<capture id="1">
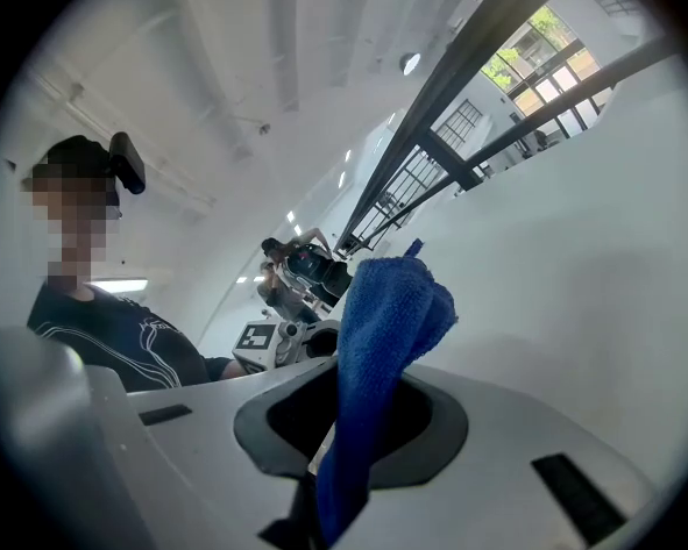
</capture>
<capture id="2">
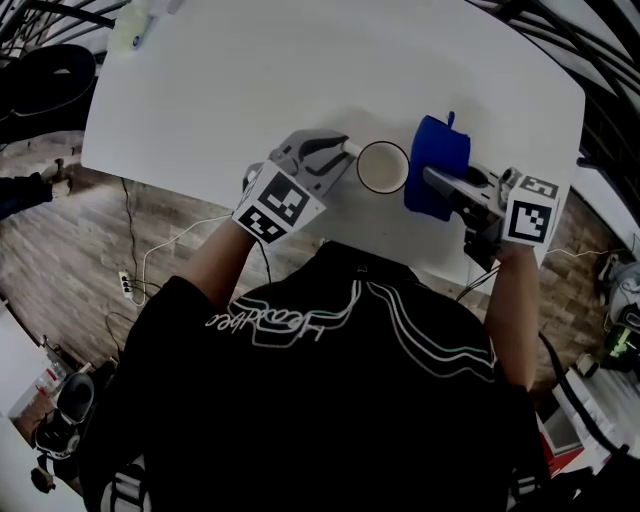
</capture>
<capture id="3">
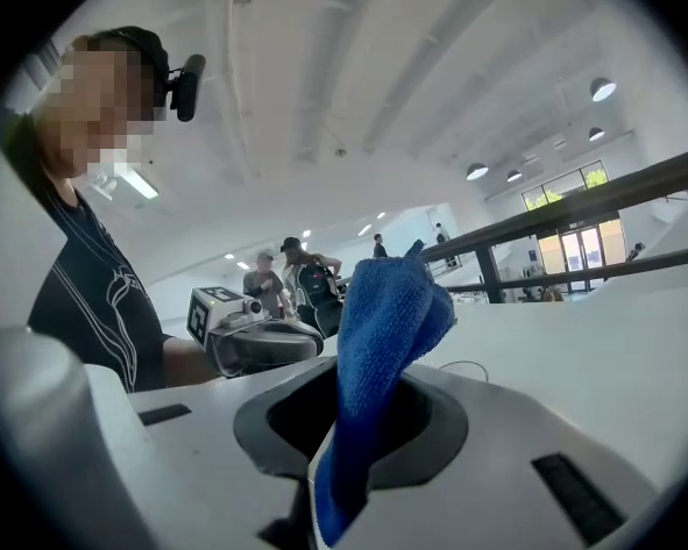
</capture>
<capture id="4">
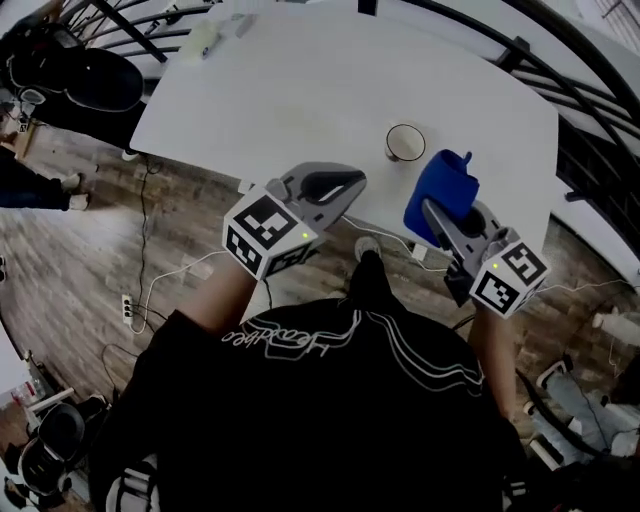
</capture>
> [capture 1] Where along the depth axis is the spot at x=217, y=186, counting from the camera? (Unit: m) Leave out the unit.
2.83
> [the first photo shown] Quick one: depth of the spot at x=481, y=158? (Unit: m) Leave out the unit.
0.36
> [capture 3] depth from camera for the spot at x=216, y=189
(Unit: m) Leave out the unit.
2.88
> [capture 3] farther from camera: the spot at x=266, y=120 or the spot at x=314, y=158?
spot at x=314, y=158
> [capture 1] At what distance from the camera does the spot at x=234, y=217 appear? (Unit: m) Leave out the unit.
3.29
